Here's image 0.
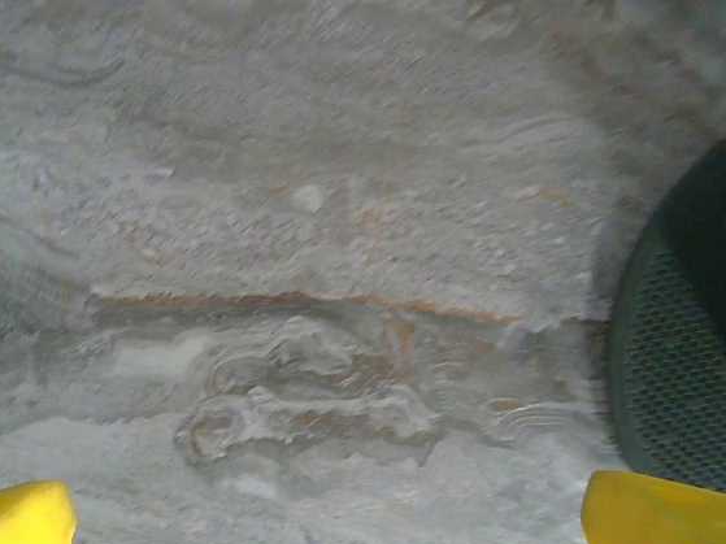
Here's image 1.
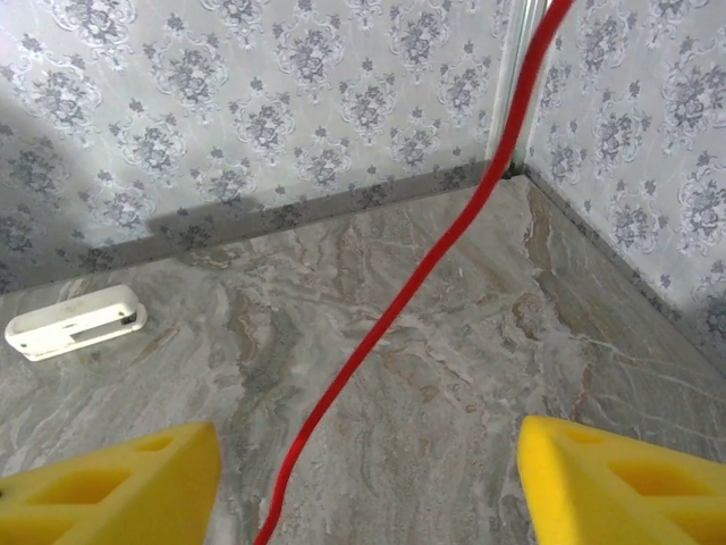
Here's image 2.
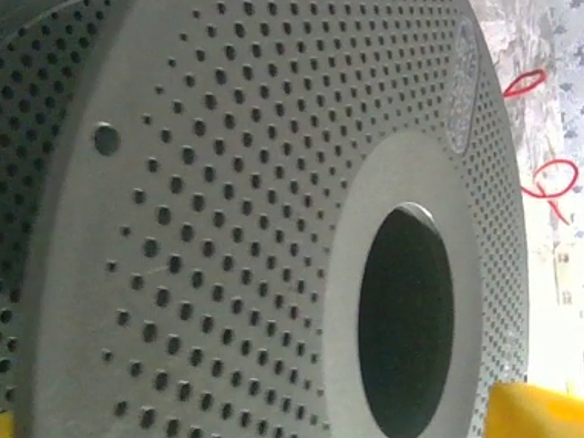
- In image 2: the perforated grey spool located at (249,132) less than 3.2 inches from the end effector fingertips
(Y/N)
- Y
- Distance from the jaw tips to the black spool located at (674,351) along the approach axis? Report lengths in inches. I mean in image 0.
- About 4.5 inches.
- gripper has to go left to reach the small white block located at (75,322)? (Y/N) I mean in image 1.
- Y
